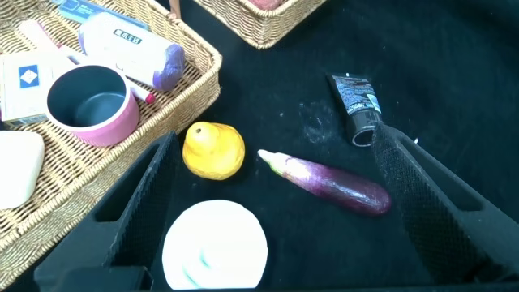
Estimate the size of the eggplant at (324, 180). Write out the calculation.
Actual size ≈ 17.0 cm
Edge pixels: (259, 155), (390, 206)
Apparent size = √((390 − 259)² + (206 − 155)²) = 141 px
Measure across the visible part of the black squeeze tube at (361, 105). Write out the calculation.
Actual size ≈ 5.3 cm
Edge pixels: (343, 112), (377, 100)
Apparent size = √((377 − 343)² + (112 − 100)²) = 36 px
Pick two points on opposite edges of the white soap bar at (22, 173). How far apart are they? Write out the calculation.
Actual size ≈ 8.0 cm
Edge pixels: (22, 132), (22, 203)
Apparent size = 203 − 132 = 71 px
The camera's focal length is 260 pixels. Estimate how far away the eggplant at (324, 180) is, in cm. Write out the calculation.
Depth = focal length × actual size / apparent size = 260 × 17.0 / 141 = 31.3 cm
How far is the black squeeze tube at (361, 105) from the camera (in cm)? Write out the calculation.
Depth = focal length × actual size / apparent size = 260 × 5.3 / 36 = 38.3 cm
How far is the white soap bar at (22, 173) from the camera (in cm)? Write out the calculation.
Depth = focal length × actual size / apparent size = 260 × 8.0 / 71 = 29.3 cm
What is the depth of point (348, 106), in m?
0.364
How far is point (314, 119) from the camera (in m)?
0.383
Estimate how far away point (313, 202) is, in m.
0.334
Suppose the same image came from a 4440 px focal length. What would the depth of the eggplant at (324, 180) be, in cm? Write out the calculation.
Depth = focal length × actual size / apparent size = 4440 × 17.0 / 141 = 535.3 cm
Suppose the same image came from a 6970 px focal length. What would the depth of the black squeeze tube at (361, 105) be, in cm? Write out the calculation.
Depth = focal length × actual size / apparent size = 6970 × 5.3 / 36 = 1026.1 cm
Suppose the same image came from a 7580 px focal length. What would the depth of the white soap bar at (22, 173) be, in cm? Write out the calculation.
Depth = focal length × actual size / apparent size = 7580 × 8.0 / 71 = 854.1 cm
